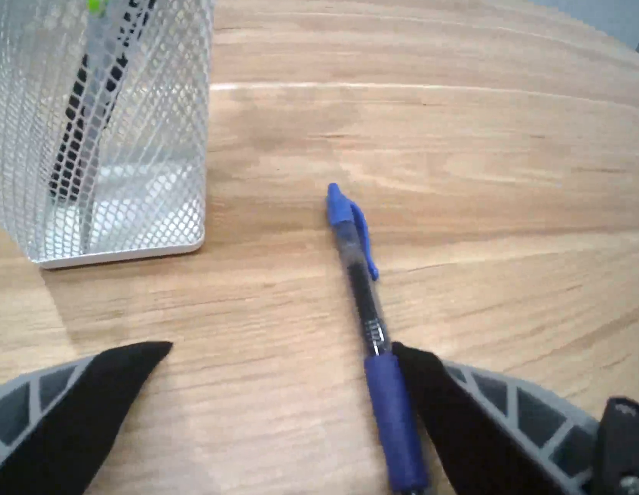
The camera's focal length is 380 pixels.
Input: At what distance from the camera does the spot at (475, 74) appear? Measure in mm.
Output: 323 mm.
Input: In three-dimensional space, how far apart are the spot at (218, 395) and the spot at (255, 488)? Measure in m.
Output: 0.029 m.
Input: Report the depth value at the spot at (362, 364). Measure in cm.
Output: 12.3 cm.
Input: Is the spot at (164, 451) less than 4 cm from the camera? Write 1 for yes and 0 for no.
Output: 0
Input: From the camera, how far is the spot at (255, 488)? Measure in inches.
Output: 3.7 in.
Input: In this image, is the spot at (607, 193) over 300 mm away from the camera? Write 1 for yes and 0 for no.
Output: 0
